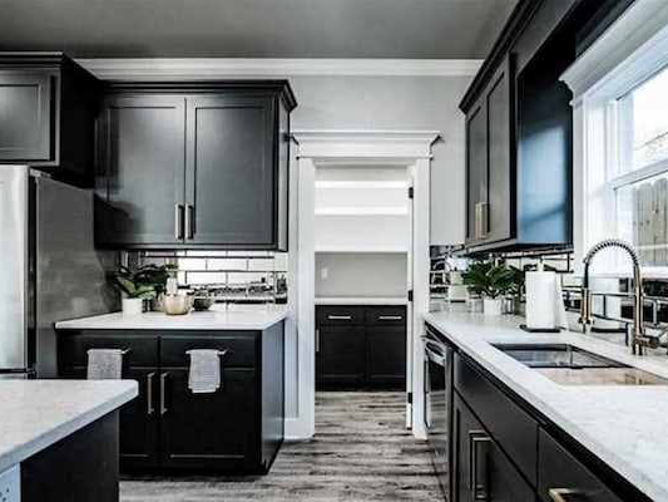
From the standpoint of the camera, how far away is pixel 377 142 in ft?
12.8

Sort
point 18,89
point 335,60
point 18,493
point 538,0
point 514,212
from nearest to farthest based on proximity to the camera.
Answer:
1. point 18,493
2. point 538,0
3. point 514,212
4. point 18,89
5. point 335,60

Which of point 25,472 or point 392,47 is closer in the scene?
point 25,472

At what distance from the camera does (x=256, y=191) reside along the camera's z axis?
3485 mm

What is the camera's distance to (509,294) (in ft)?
11.8

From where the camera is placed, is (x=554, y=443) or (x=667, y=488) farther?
(x=554, y=443)

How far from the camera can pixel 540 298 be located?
8.23 feet

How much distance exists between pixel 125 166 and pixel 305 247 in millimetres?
1269

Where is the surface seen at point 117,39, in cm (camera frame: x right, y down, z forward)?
(-138, -135, 362)

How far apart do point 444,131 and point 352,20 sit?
3.52 ft

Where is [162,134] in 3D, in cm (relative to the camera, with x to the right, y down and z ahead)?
(-107, -73, 354)

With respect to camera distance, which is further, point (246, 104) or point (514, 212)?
point (246, 104)

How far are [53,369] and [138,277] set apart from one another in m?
0.85

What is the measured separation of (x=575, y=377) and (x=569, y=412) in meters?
0.72

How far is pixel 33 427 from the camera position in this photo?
104cm

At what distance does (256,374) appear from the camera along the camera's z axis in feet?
10.1

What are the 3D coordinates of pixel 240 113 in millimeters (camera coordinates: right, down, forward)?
(-583, -853, 3495)

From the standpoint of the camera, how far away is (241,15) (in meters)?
3.24

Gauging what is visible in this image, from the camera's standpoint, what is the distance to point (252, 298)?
396 centimetres

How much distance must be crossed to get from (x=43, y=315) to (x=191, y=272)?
1.12 m

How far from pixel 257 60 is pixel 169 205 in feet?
3.96

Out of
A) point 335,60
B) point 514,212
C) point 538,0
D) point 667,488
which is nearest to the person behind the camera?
point 667,488

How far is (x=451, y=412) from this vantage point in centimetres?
251
